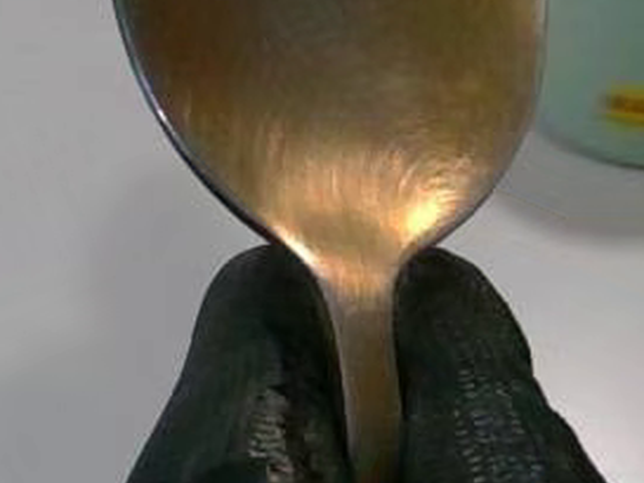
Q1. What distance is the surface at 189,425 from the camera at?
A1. The z-distance from the camera to the surface at 189,425 is 6.8 centimeters.

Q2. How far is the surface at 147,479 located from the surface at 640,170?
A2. The surface at 147,479 and the surface at 640,170 sit about 26.7 centimeters from each other.

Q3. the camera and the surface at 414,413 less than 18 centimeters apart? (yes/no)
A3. Yes

